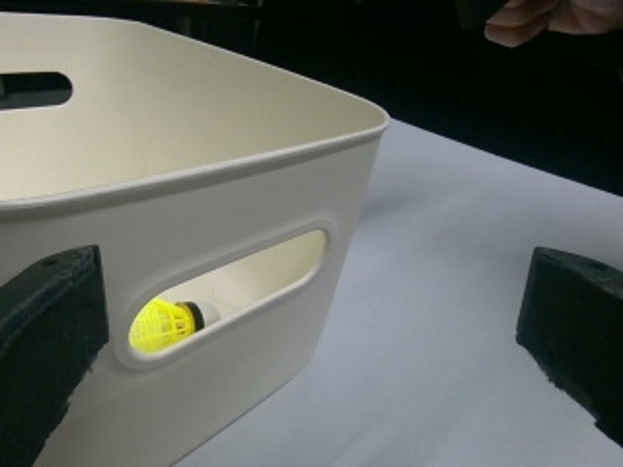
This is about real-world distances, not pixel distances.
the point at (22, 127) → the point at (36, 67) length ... 4.3 cm
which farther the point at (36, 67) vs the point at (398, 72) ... The point at (398, 72)
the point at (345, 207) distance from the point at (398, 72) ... 76.1 cm
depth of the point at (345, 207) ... 18.0 cm
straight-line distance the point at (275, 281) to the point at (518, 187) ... 41.3 cm
